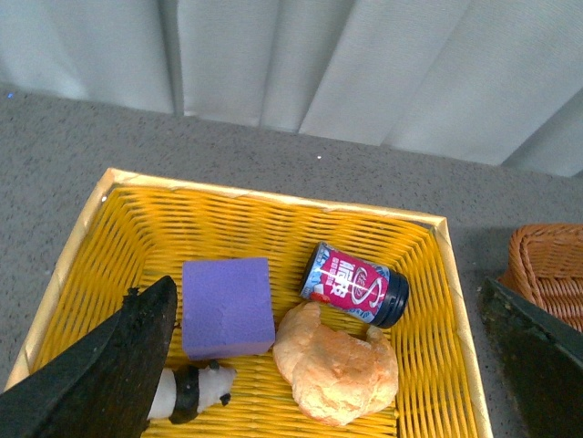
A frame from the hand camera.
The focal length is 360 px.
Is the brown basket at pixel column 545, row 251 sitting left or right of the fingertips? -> Right, as far as I can tell.
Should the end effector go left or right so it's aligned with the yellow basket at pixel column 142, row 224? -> The answer is left.
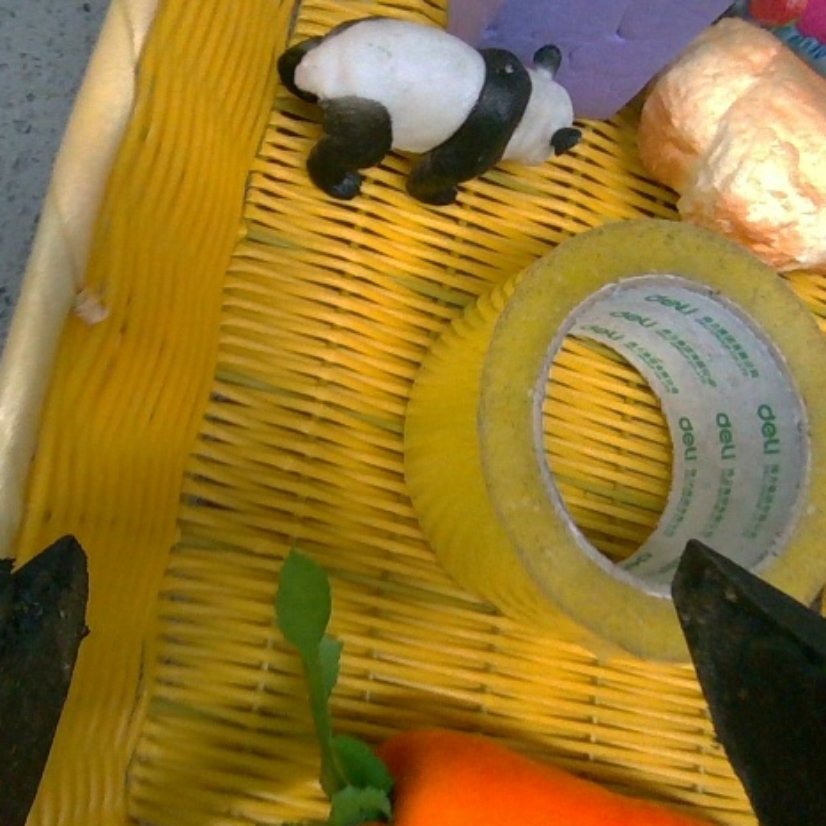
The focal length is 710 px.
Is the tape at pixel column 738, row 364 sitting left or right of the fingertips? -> Right, as far as I can tell.
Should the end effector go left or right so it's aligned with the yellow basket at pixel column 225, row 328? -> The answer is left.
